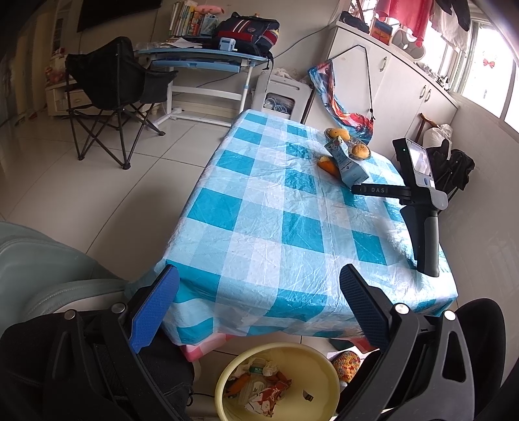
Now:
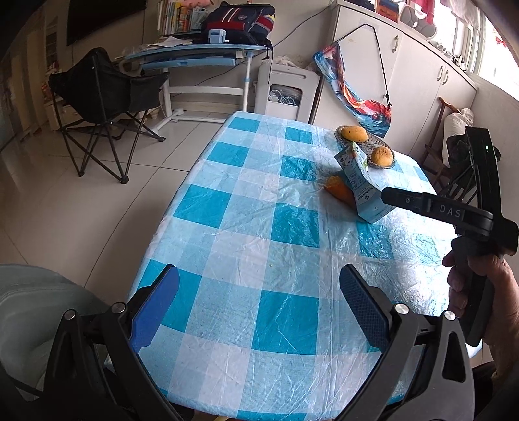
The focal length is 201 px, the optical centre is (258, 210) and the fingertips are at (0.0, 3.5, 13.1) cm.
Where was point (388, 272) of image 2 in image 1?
[365, 217]
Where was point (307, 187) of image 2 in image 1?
[305, 162]
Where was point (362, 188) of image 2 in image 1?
[344, 162]
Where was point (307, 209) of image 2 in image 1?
[306, 174]
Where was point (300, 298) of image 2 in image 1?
[308, 219]
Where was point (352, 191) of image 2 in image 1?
[337, 165]
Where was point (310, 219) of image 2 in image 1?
[309, 179]
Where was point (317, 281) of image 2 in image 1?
[318, 211]
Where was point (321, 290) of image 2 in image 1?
[321, 216]
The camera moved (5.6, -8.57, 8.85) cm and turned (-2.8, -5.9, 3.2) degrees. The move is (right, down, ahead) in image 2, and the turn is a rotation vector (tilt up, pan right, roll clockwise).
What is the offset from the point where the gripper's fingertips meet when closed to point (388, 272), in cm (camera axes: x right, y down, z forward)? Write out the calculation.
Same point in image 1: (365, 217)
Lens distortion: too large to triangulate
Estimated depth ≈ 19.1 cm
Right of the camera ≈ 15.3 cm
Down from the camera ≈ 7.3 cm
Offset = (right, down, depth) - fingertips = (15.3, 7.3, 19.1) - (0.0, 3.5, 13.1) = (15.3, 3.8, 6.0) cm
Between the fingers? no
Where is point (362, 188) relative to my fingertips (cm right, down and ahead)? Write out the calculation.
Same point in image 1: (344, 162)
Lens distortion: too large to triangulate
Estimated depth ≈ 23.0 cm
Right of the camera ≈ 13.3 cm
Down from the camera ≈ -2.8 cm
Offset = (right, down, depth) - fingertips = (13.3, -2.8, 23.0) - (0.0, 3.5, 13.1) = (13.3, -6.3, 9.9) cm
Between the fingers? no
